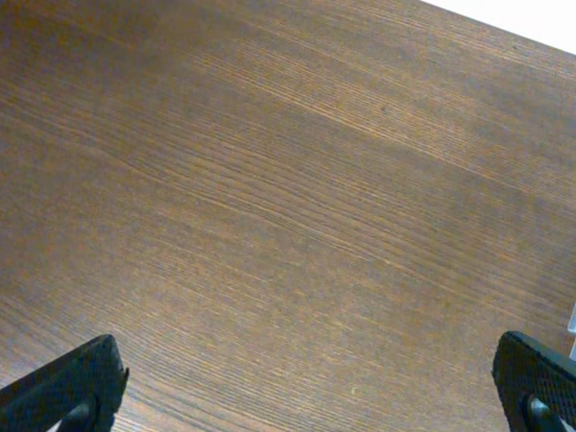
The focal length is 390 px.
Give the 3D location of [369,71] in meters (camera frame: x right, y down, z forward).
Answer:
(0.073, -0.130, 0.346)

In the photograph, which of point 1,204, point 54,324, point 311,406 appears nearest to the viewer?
point 311,406

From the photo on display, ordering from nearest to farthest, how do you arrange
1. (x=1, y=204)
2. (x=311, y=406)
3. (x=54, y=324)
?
(x=311, y=406) < (x=54, y=324) < (x=1, y=204)

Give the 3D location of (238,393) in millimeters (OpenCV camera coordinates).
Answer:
(-37, 134, 296)

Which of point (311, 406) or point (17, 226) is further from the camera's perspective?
point (17, 226)

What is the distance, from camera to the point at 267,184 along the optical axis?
329 millimetres

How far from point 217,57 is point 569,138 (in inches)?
12.64

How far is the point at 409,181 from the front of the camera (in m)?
0.323

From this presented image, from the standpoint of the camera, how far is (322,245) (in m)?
0.316

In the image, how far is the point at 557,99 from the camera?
1.090ft

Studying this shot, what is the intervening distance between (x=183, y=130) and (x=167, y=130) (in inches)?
0.53

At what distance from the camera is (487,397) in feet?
0.936

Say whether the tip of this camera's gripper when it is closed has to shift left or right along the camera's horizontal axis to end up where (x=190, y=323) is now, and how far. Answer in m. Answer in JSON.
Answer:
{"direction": "left", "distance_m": 0.081}

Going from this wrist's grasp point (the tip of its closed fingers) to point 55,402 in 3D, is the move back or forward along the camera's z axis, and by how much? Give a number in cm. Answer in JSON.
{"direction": "back", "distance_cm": 2.1}

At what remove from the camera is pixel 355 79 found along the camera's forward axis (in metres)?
0.345

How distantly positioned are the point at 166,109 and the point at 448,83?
0.251 m

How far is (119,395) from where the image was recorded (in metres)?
0.098

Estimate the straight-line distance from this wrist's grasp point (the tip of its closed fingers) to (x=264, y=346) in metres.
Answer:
0.219

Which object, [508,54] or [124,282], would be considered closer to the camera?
[124,282]

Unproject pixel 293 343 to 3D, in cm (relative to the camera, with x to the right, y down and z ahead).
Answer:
(0.5, 9.9, 30.1)

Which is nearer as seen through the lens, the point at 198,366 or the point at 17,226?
the point at 198,366

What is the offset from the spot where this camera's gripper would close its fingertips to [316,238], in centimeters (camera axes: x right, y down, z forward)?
(1.8, -1.6, 22.2)

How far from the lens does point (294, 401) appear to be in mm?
292

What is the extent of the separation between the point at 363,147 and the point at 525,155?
14.1 cm

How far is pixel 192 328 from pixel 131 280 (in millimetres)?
63

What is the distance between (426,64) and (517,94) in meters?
0.086

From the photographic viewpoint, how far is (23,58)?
36.4 cm
